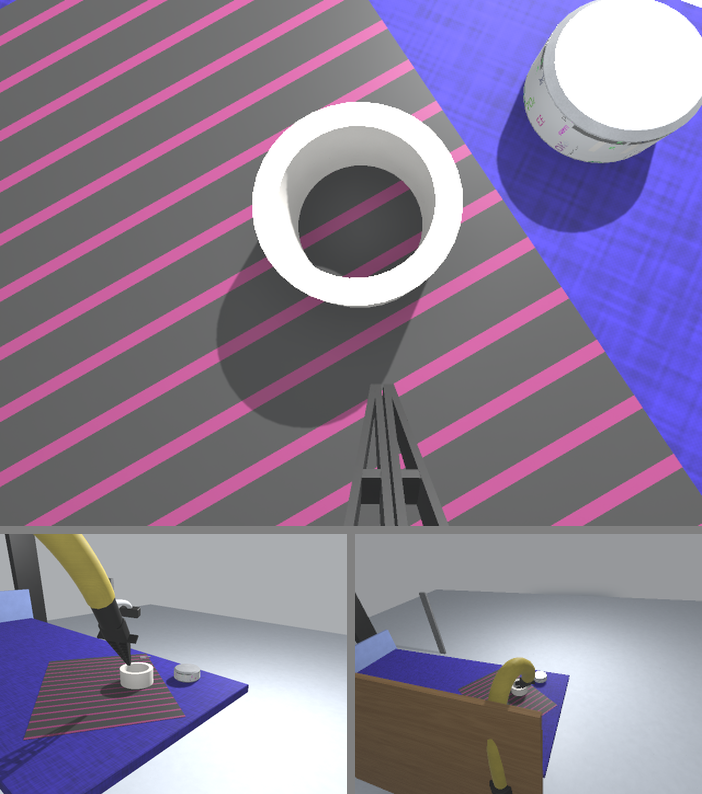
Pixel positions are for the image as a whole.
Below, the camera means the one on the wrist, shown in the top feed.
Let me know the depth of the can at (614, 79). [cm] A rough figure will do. 19 cm.
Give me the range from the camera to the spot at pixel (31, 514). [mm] 210 mm.
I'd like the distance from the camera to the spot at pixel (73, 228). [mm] 234 mm.
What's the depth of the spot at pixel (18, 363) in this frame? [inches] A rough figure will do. 9 in.
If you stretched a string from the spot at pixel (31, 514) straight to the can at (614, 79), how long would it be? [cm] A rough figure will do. 40 cm.
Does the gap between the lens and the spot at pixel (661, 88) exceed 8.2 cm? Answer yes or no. Yes.
